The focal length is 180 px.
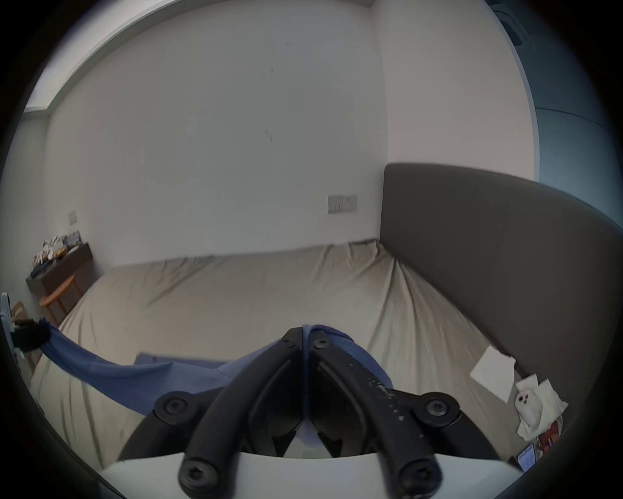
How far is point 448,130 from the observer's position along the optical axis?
1.630 ft

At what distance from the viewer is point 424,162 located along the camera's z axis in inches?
26.99

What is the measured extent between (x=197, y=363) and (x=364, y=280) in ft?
2.244

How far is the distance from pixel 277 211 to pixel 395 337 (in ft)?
2.674

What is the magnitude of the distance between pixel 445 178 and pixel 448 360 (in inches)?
23.96

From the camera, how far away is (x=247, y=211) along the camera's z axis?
0.947 m

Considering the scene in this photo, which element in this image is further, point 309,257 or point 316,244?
point 316,244

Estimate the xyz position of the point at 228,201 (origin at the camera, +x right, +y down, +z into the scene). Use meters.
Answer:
(-0.447, -0.259, 0.902)

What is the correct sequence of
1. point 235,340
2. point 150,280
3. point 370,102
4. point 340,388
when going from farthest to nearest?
point 370,102, point 150,280, point 235,340, point 340,388

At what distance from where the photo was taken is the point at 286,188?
3.080 feet

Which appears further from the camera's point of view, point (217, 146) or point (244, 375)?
point (217, 146)

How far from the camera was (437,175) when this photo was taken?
1.866ft

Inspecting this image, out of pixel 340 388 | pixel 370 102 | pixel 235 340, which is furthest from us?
pixel 370 102

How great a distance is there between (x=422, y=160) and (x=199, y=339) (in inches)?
44.86

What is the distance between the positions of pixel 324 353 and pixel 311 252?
954 mm

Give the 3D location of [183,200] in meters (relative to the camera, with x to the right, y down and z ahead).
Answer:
(-0.710, -0.275, 0.839)

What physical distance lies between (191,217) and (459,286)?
4.278ft

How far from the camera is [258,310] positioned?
2.000 feet

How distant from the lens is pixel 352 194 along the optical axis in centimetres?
102.0

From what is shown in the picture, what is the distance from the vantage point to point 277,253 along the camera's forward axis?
102.7 cm

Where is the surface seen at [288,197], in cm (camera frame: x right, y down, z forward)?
(-12.2, -28.4, 96.0)

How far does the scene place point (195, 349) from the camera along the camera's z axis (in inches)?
16.91
